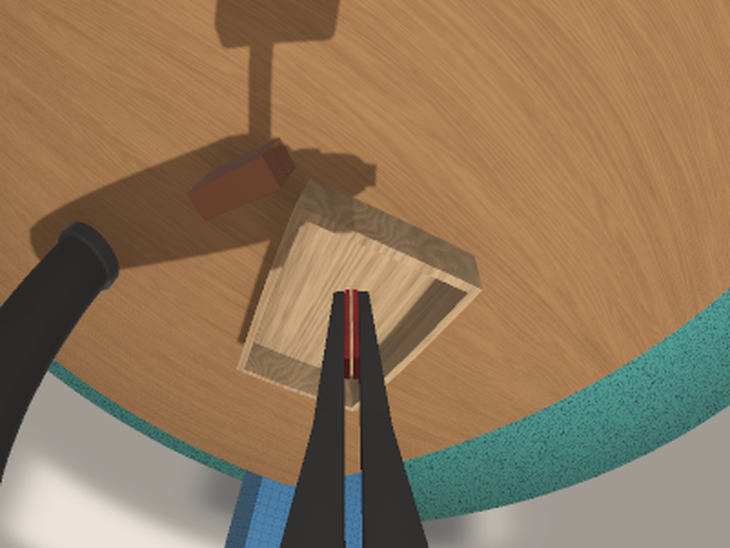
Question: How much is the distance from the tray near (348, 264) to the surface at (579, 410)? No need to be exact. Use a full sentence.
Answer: The real-world distance between the tray near (348, 264) and the surface at (579, 410) is approximately 2.30 m.

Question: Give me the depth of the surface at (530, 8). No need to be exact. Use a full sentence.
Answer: The surface at (530, 8) has a depth from the camera of 0.15 m.

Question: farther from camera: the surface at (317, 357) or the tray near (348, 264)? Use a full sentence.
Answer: For the surface at (317, 357) versus the tray near (348, 264), the deeper object is the surface at (317, 357).

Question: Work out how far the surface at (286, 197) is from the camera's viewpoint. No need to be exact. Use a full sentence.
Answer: The estimated depth of the surface at (286, 197) from the camera is 0.25 m.

